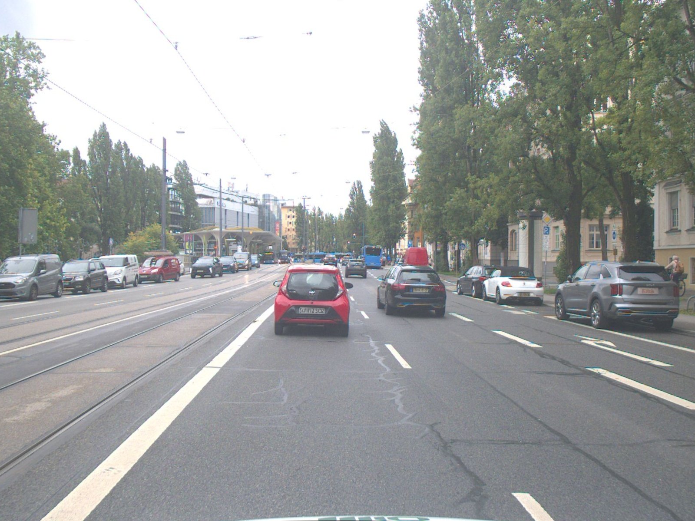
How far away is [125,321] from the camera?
1719cm

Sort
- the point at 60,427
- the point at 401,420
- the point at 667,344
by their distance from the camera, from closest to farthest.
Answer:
the point at 60,427, the point at 401,420, the point at 667,344

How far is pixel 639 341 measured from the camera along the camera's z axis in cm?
1490

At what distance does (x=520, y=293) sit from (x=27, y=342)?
19.5 meters

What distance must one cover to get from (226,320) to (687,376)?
1147 centimetres

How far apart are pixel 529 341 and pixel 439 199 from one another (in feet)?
164

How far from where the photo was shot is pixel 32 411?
6924 millimetres

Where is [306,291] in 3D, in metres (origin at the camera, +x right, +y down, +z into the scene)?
(-0.82, 0.60, 14.24)

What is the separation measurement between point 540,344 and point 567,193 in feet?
83.2

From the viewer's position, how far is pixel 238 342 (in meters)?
13.2

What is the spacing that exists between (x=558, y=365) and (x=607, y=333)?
6.50 metres

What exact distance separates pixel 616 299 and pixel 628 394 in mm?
9211

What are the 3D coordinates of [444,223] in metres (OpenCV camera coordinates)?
(9.53, -3.47, 69.12)

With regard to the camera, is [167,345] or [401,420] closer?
[401,420]

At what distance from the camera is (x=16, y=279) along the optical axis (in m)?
27.3

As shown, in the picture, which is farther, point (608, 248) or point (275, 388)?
point (608, 248)

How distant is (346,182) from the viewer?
7951 cm

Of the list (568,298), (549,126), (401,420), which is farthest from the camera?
(549,126)

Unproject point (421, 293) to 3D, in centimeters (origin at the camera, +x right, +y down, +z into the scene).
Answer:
(210, 89, 1993)

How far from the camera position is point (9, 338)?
45.4ft

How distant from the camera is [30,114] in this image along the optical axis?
51756mm

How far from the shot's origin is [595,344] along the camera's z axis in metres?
14.1

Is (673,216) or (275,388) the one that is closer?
(275,388)
